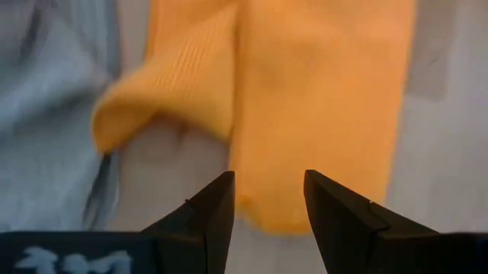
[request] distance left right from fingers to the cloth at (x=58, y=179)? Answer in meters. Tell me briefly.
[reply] Measured sideways from the fingers, the position of the cloth at (x=58, y=179) is 0.102 m left.
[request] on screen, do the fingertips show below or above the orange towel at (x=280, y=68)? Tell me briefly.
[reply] In the photo, the fingertips are below the orange towel at (x=280, y=68).
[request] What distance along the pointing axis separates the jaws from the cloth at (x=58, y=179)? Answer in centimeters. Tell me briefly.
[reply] The axial distance from the jaws to the cloth at (x=58, y=179) is 0.9 cm.
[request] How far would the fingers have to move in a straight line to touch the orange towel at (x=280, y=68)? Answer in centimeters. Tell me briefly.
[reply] Straight-line range from the fingertips to the orange towel at (x=280, y=68): 5.7 cm.
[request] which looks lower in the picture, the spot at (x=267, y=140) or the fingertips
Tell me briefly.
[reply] In the picture, the fingertips appear lower than the spot at (x=267, y=140).
